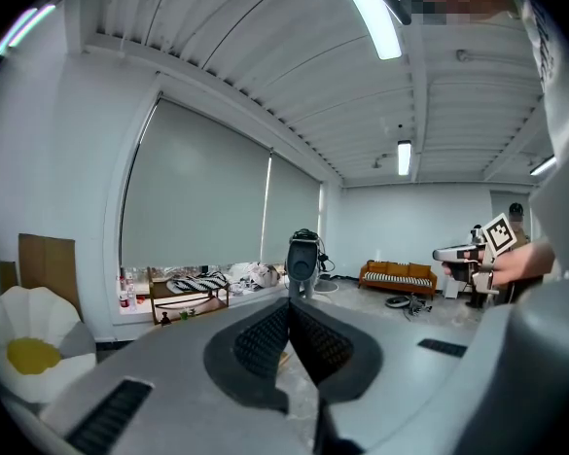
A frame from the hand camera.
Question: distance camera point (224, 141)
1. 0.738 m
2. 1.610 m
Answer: 2.

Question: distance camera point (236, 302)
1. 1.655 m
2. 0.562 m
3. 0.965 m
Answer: 1.

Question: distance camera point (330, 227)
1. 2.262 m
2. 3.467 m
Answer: 2.

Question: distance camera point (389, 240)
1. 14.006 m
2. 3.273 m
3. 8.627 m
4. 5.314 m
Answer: 2.

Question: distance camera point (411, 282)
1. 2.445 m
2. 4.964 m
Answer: 1.

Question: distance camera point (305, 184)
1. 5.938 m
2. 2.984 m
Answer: 2.

